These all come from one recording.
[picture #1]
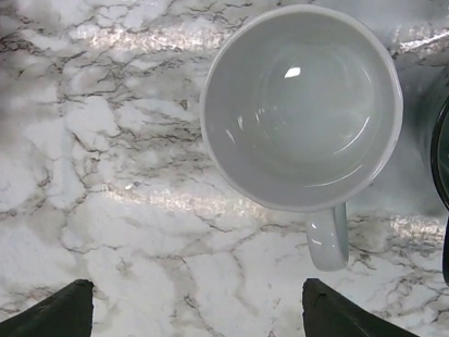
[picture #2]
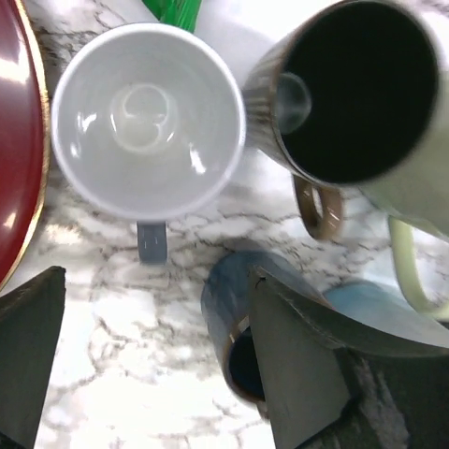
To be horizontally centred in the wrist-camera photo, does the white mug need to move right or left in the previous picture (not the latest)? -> left
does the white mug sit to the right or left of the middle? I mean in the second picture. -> left
